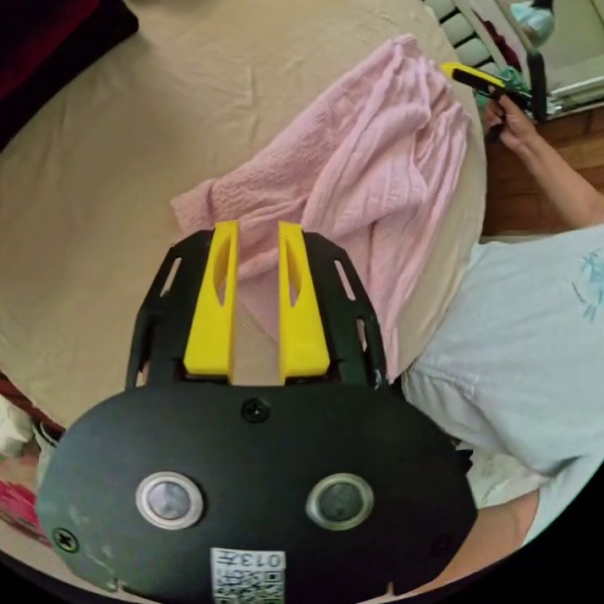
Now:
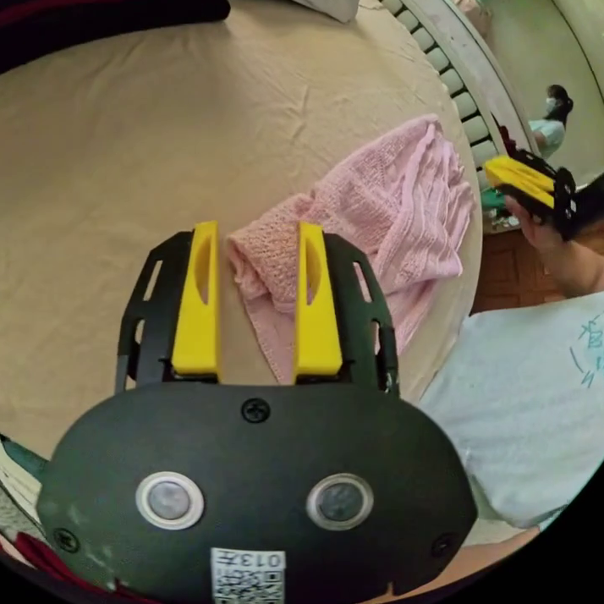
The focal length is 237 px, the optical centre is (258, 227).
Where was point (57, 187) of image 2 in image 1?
[67, 281]
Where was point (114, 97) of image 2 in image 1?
[69, 180]
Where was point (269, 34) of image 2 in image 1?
[193, 20]
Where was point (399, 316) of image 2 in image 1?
[396, 272]
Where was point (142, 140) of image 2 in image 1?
[111, 211]
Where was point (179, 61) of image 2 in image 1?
[110, 107]
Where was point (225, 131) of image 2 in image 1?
[180, 167]
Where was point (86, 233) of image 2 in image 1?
[106, 306]
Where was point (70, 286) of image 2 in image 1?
[114, 347]
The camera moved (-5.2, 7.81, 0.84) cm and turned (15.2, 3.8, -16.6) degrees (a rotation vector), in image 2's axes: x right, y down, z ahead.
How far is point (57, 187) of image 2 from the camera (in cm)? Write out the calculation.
Same point in image 1: (67, 281)
Lens distortion: too large to triangulate
Estimated depth ≈ 16.2 cm
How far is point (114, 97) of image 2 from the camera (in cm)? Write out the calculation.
Same point in image 1: (69, 180)
Lens distortion: too large to triangulate
Estimated depth ≈ 19.5 cm
